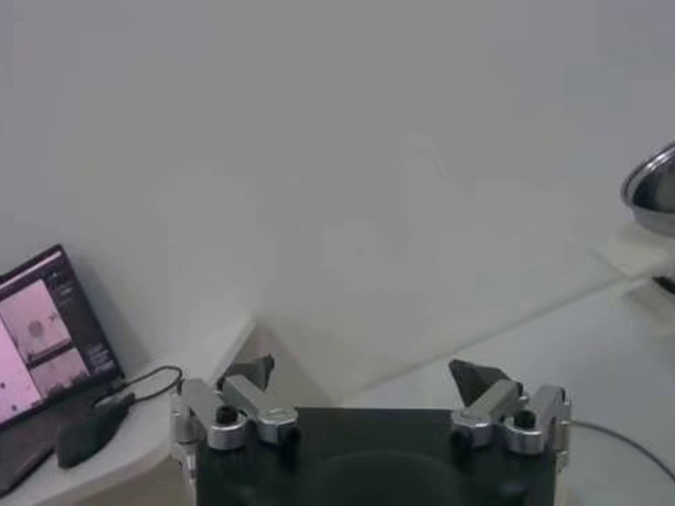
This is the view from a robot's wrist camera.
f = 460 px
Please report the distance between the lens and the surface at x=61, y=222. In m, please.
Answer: 0.782 m
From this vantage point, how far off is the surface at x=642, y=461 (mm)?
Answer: 394 mm
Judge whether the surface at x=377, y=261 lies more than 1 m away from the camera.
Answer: no
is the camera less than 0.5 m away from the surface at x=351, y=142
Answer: no
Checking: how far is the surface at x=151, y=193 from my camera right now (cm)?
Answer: 74.7 cm
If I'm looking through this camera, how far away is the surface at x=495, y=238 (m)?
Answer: 0.691 m
